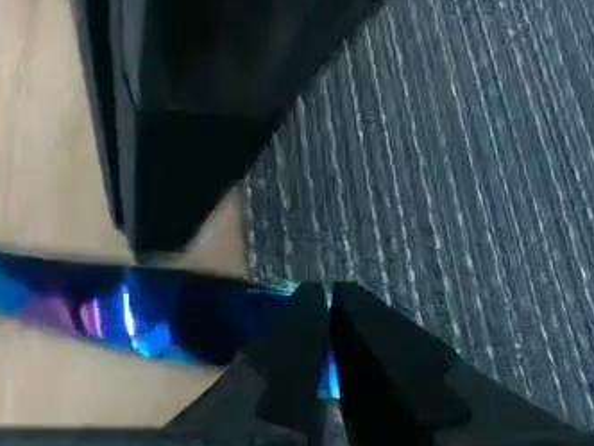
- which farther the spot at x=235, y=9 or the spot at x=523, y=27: spot at x=523, y=27
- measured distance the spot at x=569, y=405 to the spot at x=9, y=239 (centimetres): 13.0
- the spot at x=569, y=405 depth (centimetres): 13.4
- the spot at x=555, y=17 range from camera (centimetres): 18.2
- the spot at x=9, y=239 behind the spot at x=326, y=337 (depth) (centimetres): 4.1
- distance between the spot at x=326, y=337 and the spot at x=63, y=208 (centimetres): 7.6
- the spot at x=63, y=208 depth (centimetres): 12.9
